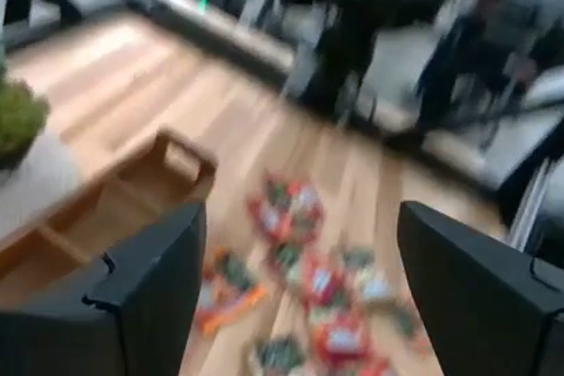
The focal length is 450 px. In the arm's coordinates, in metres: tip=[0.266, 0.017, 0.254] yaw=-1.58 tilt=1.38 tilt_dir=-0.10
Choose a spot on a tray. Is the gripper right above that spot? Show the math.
Tray: at (160, 178)
Spot straight below the gripper: below the image
Error right in the image ≈ -0.035 m
Error up in the image ≈ 0.286 m
Image right, in the arm's axes = (cos(yaw), sin(yaw)) = (cos(-1.58), sin(-1.58)) = (-0.009, -1.000)
Image up, in the arm's axes = (-sin(yaw), cos(yaw)) = (1.000, -0.009)
Move = error right × image right + error up × image up = -0.035 × (-0.009, -1.000) + 0.286 × (1.000, -0.009) = (0.286, 0.032) m
New position = tip + move = (0.266, 0.017) + (0.286, 0.032) = (0.552, 0.049) m
Length of the move = √(0.286² + 0.032²) = 0.288 m
Lined up (within 0.02 m)? 0.288 ≥ 0.02, so no
